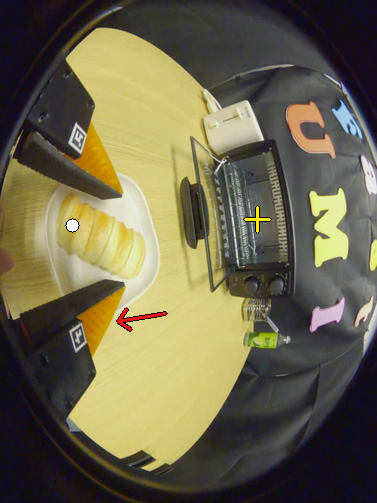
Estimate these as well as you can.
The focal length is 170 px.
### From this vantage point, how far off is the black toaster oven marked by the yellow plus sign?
Roughly 49.5 cm from the viewpoint.

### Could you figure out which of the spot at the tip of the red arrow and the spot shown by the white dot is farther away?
The spot at the tip of the red arrow, I'd say.

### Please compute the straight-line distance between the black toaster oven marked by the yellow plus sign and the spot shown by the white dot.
roughly 53.3 cm

